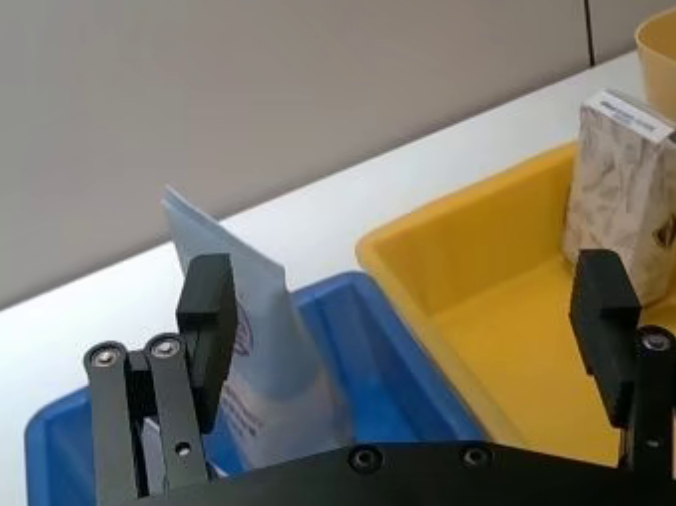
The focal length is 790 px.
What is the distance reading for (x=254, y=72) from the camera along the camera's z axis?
56.3 centimetres

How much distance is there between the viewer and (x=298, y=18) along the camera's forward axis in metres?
0.556

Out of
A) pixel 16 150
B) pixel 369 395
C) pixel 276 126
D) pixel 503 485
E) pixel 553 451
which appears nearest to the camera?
pixel 503 485

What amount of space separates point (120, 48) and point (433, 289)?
0.846 feet

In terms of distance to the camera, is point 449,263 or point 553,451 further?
point 449,263

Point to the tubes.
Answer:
(248, 345)

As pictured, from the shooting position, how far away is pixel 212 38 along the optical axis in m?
0.536

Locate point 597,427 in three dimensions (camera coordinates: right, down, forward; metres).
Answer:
(0.127, 0.085, 0.384)

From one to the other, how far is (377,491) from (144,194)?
1.606 feet

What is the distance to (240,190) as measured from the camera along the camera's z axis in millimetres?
610

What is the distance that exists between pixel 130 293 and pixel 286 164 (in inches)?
6.16

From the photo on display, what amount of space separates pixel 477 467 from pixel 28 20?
1.480 feet

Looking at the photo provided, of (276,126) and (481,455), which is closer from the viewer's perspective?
(481,455)

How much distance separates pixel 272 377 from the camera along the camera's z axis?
0.933 feet

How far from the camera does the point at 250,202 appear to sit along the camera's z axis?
0.620 m

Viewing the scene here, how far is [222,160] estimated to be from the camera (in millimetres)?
590

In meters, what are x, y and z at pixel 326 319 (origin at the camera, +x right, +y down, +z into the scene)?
(-0.006, 0.034, 0.410)

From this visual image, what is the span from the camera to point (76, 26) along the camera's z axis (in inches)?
19.35
